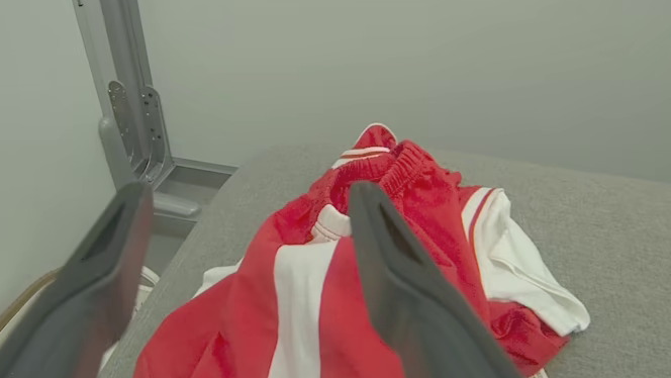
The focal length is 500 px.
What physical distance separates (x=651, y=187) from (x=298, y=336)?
0.389m

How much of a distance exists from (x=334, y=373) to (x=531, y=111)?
24.78 inches

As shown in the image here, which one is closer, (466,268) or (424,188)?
(466,268)

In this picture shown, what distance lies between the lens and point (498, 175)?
1.605 ft

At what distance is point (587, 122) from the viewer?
77.2 centimetres

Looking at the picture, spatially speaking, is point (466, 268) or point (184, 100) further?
point (184, 100)

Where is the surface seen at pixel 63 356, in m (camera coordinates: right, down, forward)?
(-0.037, 0.023, 0.063)

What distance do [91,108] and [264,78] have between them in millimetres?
285

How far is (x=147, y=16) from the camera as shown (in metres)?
0.777

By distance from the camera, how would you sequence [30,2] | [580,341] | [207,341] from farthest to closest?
1. [30,2]
2. [580,341]
3. [207,341]

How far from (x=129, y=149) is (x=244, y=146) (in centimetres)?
21.8

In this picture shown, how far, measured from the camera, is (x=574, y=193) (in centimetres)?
46.9

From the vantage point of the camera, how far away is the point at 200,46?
798 mm

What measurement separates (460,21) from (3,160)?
624mm

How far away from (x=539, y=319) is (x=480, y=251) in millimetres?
62

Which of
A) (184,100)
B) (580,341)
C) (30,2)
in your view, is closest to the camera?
(580,341)

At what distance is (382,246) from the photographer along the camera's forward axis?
0.294 ft

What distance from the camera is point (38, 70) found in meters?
0.579

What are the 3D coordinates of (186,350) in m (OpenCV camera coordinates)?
(-0.088, 0.096, 0.287)

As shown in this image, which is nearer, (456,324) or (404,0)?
(456,324)

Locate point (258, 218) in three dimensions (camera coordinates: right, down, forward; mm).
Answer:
(-67, 26, 434)

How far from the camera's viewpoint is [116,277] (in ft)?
0.250

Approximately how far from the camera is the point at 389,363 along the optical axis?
0.823 feet
